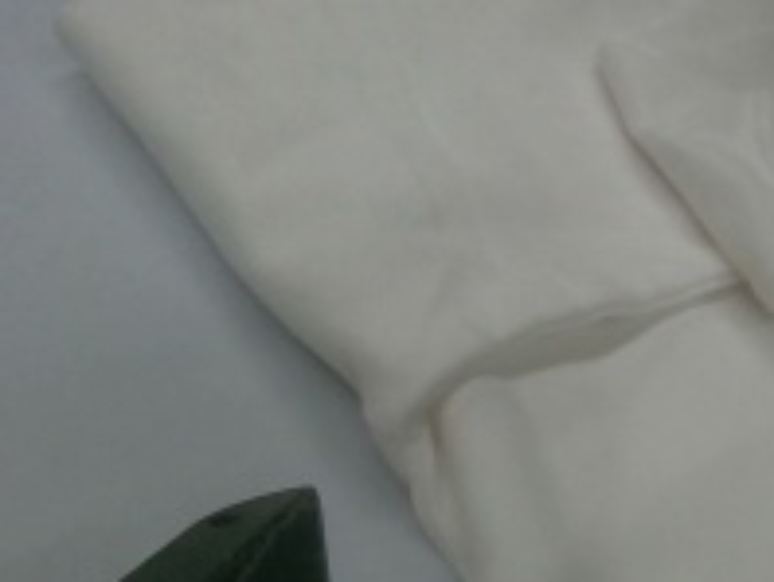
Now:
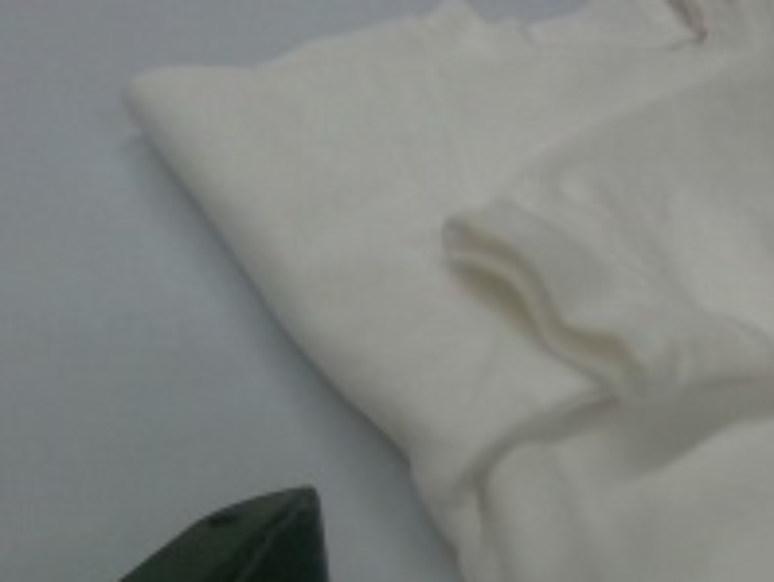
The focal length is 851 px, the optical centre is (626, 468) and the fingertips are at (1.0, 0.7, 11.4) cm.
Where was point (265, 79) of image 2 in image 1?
[207, 10]
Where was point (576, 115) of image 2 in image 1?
[537, 48]
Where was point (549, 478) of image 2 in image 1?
[506, 414]
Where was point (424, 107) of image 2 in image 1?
[377, 38]
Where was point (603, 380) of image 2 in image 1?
[562, 311]
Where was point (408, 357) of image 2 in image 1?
[357, 288]
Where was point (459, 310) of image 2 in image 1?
[411, 239]
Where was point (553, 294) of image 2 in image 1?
[511, 224]
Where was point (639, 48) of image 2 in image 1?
out of view
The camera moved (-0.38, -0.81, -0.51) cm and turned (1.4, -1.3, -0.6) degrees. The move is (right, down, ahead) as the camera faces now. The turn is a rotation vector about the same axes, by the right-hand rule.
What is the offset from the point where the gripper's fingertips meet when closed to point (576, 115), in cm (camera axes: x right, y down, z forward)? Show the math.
In image 1: (537, 48)
Lens distortion: small
Corrected for the turn = (537, 48) rotated by (-1.4, 1.3, 0.6) degrees = (562, 74)
Shift in y = 74 − 115 = -41 px
Pixels from centre = 74 − 468 = -394 px
Depth = (focal length × move down − pixels from centre × move ahead) ÷ shift = (851 × (-0.81) − (-394) × (-0.51)) ÷ (-41) = (-689.31 − 200.94) ÷ (-41) = -890.25 ÷ (-41) = 21.7 cm
Right of the camera = (x − centre x) × depth ÷ focal length = (576 − 626) × 21.7 ÷ 851 = -1.3 cm
Down from the camera = (y − centre y) × depth ÷ focal length = (115 − 468) × 21.7 ÷ 851 = -9.0 cm
From the fingertips = (right, down, depth) − fingertips = (-1.3, -9.0, 21.7) − (1.0, 0.7, 11.4) = (-2.3, -9.7, 10.3) cm
Between the fingers? no
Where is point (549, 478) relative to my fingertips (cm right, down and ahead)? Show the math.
In image 1: (506, 414)
Lens distortion: small
Corrected for the turn = (506, 414) rotated by (-1.4, 1.3, 0.6) degrees = (526, 434)
Shift in y = 434 − 478 = -44 px
Pixels from centre = 434 − 468 = -34 px
Depth = (focal length × move down − pixels from centre × move ahead) ÷ shift = (851 × (-0.81) − (-34) × (-0.51)) ÷ (-44) = (-689.31 − 17.34) ÷ (-44) = -706.65 ÷ (-44) = 16.1 cm
Right of the camera = (x − centre x) × depth ÷ focal length = (549 − 626) × 16.1 ÷ 851 = -1.5 cm
Down from the camera = (y − centre y) × depth ÷ focal length = (478 − 468) × 16.1 ÷ 851 = 0.2 cm
From the fingertips = (right, down, depth) − fingertips = (-1.5, 0.2, 16.1) − (1.0, 0.7, 11.4) = (-2.5, -0.5, 4.7) cm
Between the fingers? no
